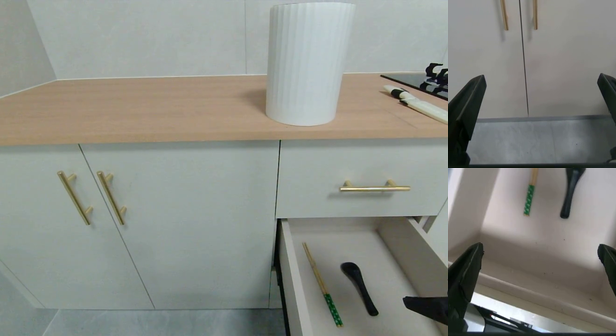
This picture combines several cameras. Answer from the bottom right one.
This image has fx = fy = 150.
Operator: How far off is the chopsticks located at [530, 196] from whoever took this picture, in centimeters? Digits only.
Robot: 37.0
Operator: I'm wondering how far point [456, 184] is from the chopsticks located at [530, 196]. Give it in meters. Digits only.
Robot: 0.179
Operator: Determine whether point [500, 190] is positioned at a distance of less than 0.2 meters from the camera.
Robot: no
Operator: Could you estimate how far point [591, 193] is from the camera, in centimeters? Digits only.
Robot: 37.5
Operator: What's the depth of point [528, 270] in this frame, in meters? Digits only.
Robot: 0.382
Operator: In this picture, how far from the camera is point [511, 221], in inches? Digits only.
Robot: 15.0
